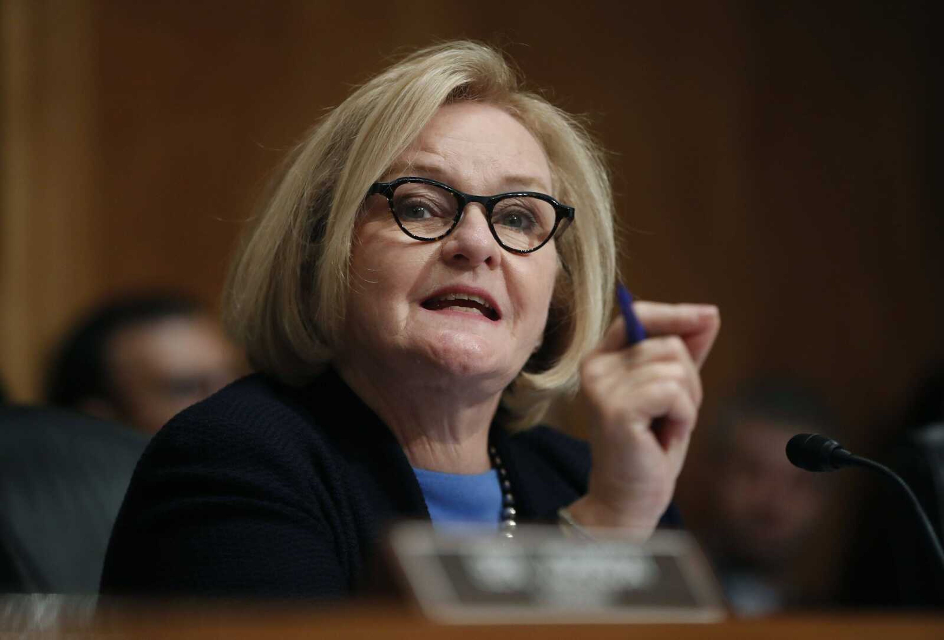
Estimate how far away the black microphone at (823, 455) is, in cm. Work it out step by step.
Edge pixels: (785, 446), (852, 462)
Real size across the line of sight ~ 3.9 cm
Size in the image = sqrt((852 - 785)**2 + (462 - 446)**2) = 69 px
Focal length ~ 5220 px
Depth = focal length * real size / size in the image = 5220 * 3.9 / 69 = 295.0 cm
